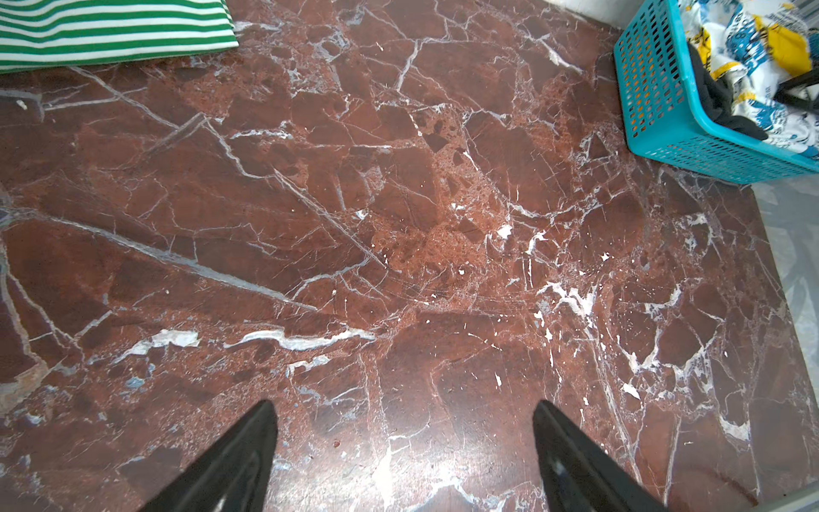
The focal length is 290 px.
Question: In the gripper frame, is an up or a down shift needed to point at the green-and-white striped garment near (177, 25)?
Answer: up

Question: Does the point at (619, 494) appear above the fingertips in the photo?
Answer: no

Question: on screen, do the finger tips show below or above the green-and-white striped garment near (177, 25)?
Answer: below

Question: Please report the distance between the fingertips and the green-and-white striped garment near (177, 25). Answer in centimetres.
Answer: 35.9 centimetres

